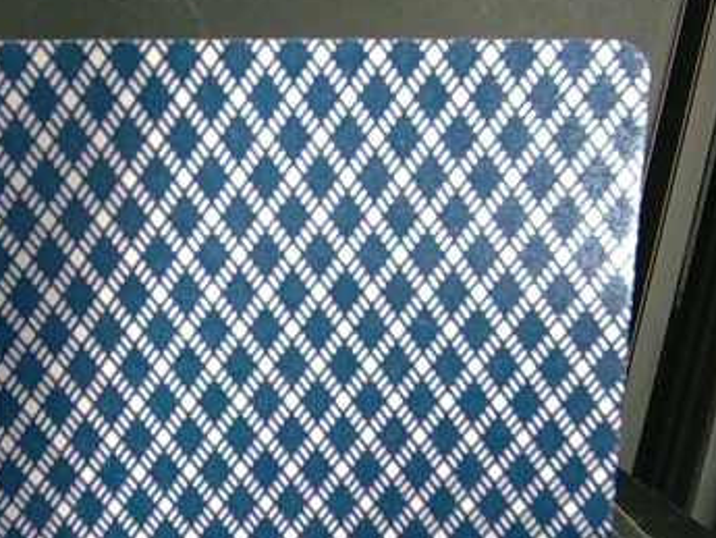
(1) Estimate the distance from the camera to the spot at pixel (223, 433). Report lengths in cm.
Solution: 6.7
(2) What's the range from the camera to the spot at pixel (401, 75)? Report lengths in cm.
Solution: 6.3
(3) Measure the straight-line distance from the spot at pixel (148, 129) to the spot at pixel (223, 433). Report lengths in cm.
Solution: 2.5
(4) the depth at the spot at pixel (210, 401)? Report lengths in cm.
Solution: 6.6
(5) distance from the spot at pixel (401, 75) to the spot at pixel (218, 526)? Report lengths in cm.
Solution: 4.1
